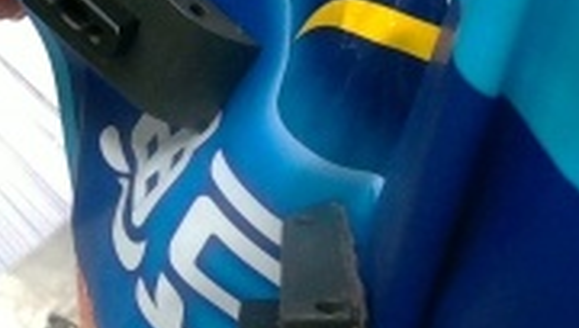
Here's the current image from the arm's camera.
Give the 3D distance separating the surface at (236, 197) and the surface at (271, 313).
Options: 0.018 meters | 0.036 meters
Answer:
0.018 meters
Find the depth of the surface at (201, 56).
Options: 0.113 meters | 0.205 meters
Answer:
0.113 meters
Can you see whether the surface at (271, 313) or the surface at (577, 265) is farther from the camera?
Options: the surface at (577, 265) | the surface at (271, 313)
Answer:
the surface at (271, 313)
